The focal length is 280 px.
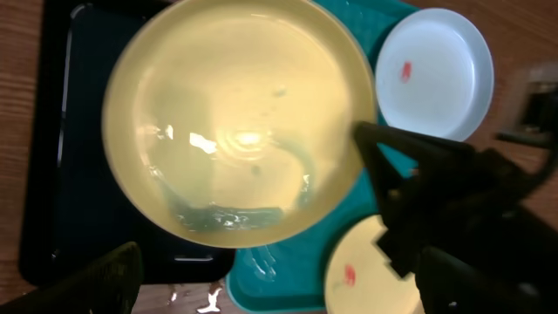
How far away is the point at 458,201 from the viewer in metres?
0.15

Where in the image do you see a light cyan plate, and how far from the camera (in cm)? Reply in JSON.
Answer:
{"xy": [434, 74], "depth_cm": 40.0}

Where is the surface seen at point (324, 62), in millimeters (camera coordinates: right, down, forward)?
(33, -71, 210)

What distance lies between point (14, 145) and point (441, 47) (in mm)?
513

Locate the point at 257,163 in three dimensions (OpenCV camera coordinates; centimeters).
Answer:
(-1.8, 0.5, 22.7)

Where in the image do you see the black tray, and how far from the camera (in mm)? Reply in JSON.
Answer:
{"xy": [62, 174], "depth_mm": 274}

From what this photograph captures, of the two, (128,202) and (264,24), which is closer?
(264,24)

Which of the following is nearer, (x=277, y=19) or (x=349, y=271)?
(x=277, y=19)

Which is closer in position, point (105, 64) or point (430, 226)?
point (430, 226)

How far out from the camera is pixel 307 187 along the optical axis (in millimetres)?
243

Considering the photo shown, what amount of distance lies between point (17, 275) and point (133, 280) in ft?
0.94

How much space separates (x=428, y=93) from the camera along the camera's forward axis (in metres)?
0.40

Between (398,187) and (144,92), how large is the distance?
0.18m

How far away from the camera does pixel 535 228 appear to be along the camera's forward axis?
0.15 metres

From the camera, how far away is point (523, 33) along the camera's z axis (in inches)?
18.40

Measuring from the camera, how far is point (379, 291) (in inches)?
15.92

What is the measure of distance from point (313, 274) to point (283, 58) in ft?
0.95

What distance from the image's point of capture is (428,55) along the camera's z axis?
0.39 m

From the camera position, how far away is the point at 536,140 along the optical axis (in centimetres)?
12.8

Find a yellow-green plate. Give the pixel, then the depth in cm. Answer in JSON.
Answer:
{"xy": [235, 122], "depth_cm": 21.1}
